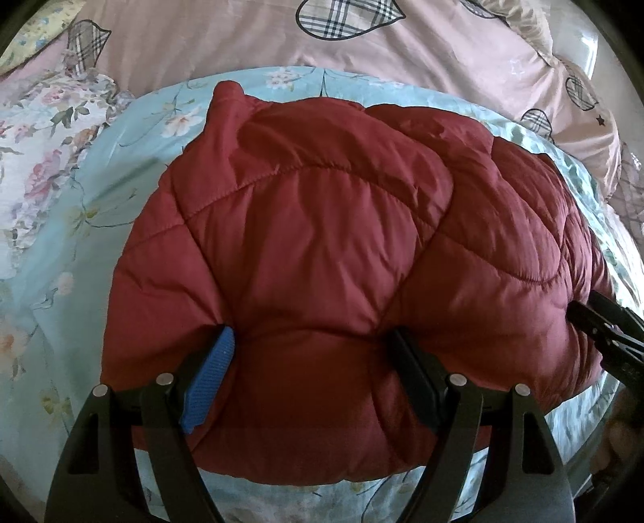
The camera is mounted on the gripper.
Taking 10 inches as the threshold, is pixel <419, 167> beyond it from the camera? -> no
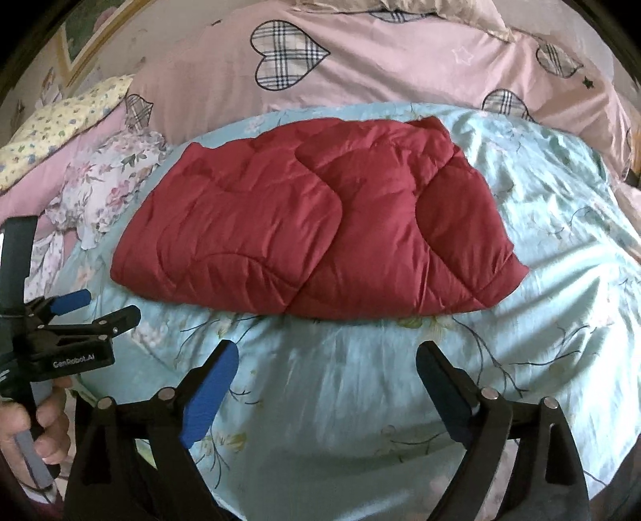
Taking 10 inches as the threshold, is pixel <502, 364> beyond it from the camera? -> no
